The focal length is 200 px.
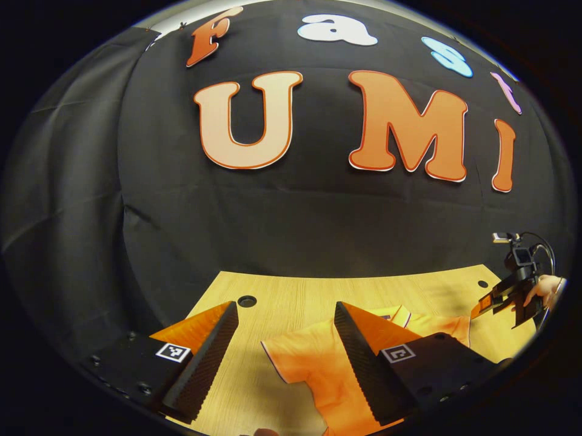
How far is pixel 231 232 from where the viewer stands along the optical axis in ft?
1.980

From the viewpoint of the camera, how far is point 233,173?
0.535m

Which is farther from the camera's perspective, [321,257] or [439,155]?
[321,257]

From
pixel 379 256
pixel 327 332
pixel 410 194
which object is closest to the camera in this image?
pixel 327 332

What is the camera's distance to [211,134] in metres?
0.499

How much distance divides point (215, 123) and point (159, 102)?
263mm

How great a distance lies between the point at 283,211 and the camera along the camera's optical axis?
54.5 centimetres

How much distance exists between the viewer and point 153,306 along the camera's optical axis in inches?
21.71

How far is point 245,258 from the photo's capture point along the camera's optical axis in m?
0.633

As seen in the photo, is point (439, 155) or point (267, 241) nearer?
point (439, 155)

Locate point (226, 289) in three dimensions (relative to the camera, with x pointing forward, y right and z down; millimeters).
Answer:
(563, -208, 261)

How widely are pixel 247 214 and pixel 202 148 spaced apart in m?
0.284

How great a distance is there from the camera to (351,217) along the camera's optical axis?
513 millimetres

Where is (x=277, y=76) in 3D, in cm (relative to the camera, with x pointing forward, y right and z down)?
(38.8, -3.2, -43.4)

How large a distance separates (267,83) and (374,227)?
1.800 feet

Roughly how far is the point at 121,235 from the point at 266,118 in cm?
62.8

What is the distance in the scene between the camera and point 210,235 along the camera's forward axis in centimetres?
61.9

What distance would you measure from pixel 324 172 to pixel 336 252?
0.895ft

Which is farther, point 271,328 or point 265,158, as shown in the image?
point 265,158

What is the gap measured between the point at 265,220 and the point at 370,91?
0.506 meters

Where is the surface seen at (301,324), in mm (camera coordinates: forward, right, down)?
(420, 26, 303)

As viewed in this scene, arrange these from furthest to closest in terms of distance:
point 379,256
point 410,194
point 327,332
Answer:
1. point 379,256
2. point 410,194
3. point 327,332

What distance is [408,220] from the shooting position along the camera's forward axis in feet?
1.567
